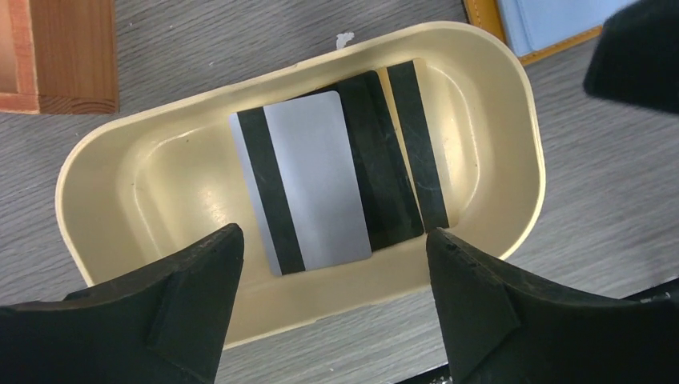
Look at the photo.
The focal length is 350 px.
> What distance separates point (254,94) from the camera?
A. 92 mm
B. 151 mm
B
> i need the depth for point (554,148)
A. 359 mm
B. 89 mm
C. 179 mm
C
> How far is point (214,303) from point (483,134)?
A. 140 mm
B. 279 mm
A
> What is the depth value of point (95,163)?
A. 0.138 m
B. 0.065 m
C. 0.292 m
A
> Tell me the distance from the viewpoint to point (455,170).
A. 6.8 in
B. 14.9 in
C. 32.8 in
A
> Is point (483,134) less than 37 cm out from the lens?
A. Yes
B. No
A
